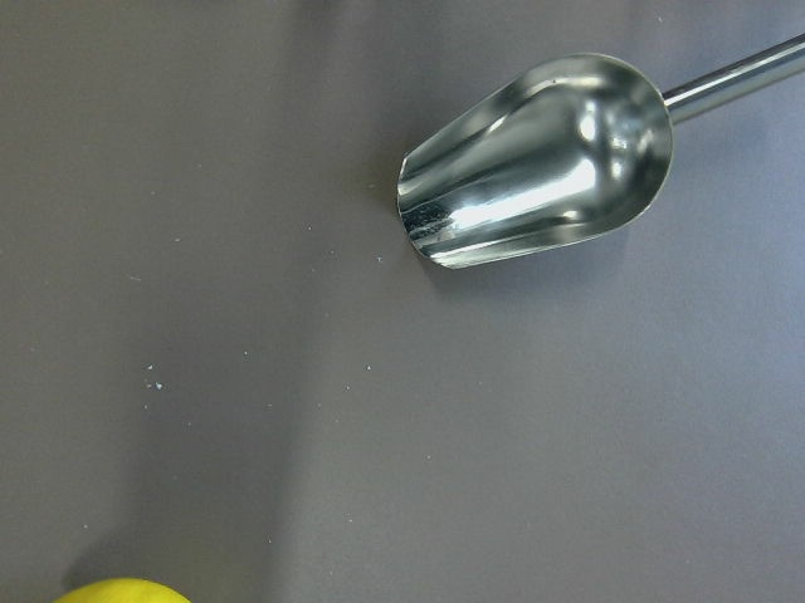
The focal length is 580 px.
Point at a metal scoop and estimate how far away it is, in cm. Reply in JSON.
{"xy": [557, 160], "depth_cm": 31.4}
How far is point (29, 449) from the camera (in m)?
0.320
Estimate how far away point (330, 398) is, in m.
0.330
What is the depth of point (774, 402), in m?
0.344
